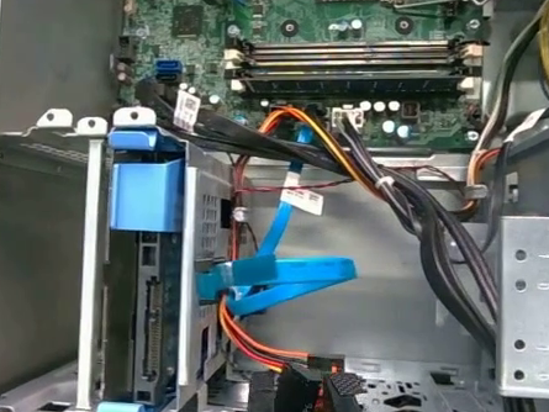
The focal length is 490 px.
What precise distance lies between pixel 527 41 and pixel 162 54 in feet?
0.776

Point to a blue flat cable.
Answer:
(293, 270)

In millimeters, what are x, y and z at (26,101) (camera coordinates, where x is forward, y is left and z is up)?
(232, 119, 50)

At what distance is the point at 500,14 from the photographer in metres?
0.321

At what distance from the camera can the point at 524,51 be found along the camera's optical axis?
1.018 feet

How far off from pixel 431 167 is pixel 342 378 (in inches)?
7.58

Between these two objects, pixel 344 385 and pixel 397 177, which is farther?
pixel 397 177

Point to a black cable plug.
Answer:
(295, 395)

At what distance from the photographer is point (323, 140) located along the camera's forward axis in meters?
0.271

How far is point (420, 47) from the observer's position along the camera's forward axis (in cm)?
31.0

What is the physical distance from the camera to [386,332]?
12.88 inches

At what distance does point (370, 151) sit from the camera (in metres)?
0.322

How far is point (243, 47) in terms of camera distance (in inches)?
12.51

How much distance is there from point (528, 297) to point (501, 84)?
187 mm

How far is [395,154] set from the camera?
32.1 centimetres

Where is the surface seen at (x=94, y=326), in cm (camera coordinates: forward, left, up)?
(19.4, 7.2, -4.8)

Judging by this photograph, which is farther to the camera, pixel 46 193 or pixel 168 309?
pixel 46 193

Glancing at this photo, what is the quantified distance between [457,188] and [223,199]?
15.7cm

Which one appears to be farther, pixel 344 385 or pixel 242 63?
pixel 242 63
